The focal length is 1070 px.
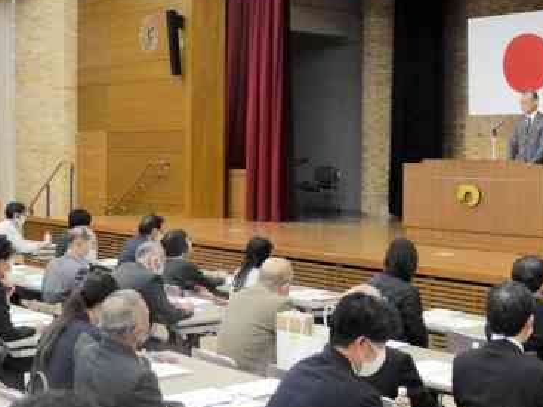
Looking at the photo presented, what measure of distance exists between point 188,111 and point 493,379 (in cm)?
1193

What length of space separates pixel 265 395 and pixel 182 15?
1157cm

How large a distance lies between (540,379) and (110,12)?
1383cm

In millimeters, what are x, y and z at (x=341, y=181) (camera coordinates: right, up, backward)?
(1195, 380, -18296)

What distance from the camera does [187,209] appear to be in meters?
15.4

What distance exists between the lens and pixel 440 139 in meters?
16.5

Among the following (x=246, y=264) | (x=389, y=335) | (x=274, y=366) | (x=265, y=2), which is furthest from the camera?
(x=265, y=2)

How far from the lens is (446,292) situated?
8674 millimetres

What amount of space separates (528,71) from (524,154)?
4.85 metres

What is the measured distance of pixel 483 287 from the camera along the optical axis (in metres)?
8.36

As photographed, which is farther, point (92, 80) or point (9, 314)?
point (92, 80)

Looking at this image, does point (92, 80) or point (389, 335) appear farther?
point (92, 80)

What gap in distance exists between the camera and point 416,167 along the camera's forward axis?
410 inches

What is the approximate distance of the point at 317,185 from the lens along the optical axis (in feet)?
59.9

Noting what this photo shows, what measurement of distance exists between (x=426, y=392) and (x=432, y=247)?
19.8ft

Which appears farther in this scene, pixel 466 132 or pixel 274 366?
pixel 466 132

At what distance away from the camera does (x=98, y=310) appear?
477 centimetres

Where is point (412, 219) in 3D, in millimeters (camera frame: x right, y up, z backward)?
(1390, -161, -10504)

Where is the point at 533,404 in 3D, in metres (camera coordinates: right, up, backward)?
(0.92, -0.71, -3.71)

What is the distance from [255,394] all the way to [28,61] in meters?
14.1

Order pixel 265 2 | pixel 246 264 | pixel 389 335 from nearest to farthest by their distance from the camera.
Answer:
pixel 389 335 < pixel 246 264 < pixel 265 2

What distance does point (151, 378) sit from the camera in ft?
12.8

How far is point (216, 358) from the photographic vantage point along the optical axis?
5282mm
